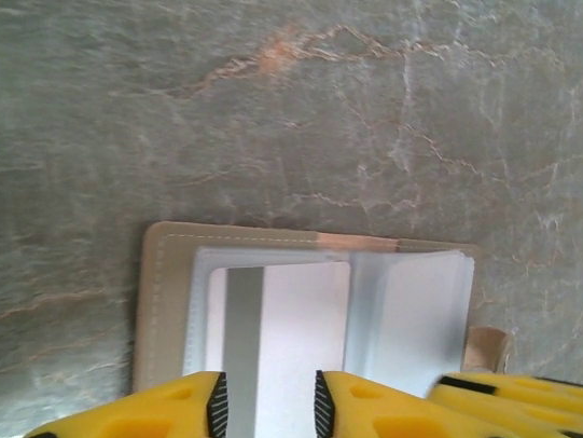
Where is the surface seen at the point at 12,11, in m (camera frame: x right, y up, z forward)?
(-0.062, 0.046, 0.091)

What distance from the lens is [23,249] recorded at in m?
0.10

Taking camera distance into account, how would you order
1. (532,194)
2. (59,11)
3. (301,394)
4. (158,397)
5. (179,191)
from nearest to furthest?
(158,397) < (59,11) < (179,191) < (301,394) < (532,194)

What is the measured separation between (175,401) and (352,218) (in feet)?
0.34

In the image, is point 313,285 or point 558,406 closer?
point 558,406

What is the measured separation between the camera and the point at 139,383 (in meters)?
0.11

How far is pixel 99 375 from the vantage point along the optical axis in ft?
0.36

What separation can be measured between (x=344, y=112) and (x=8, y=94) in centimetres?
10.3

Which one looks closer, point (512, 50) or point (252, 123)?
point (252, 123)

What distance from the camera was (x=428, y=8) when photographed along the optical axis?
174mm

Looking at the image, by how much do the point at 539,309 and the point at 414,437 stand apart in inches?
9.01

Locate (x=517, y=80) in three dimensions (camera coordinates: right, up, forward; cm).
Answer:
(11.3, 6.9, 22.0)

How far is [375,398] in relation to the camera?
7.6 centimetres

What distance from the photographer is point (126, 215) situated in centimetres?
11.0

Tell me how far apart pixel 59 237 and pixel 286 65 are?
3.33 inches

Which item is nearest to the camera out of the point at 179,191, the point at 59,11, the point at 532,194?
the point at 59,11

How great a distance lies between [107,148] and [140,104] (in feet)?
0.05

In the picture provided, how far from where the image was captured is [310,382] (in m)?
0.15

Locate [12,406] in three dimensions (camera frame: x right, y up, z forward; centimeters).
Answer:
(-6.8, -4.6, 9.7)

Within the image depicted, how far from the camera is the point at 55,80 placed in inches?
3.84

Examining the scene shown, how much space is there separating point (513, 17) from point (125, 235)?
20.7 cm

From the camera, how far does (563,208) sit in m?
0.27

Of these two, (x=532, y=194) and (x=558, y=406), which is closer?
(x=558, y=406)
